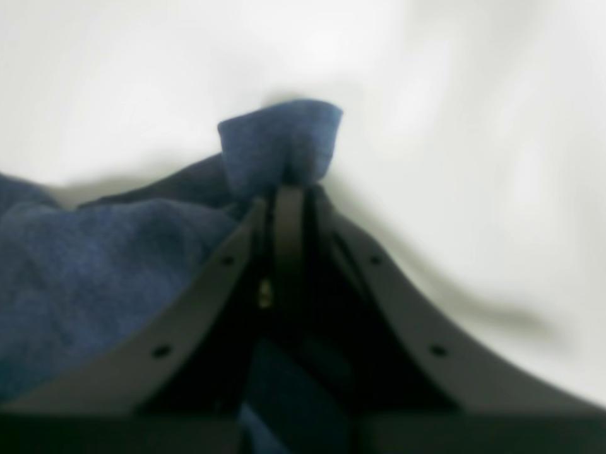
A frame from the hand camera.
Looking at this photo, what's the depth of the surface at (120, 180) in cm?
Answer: 16.9
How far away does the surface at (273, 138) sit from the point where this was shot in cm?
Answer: 12.3
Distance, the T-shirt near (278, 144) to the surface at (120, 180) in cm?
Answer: 9.3
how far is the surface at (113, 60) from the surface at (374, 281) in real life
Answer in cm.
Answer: 17.6
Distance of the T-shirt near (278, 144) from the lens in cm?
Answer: 12.3
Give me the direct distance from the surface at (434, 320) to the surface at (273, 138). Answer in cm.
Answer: 8.4
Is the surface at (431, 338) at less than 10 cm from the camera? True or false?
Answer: true
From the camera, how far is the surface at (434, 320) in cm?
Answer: 6.5
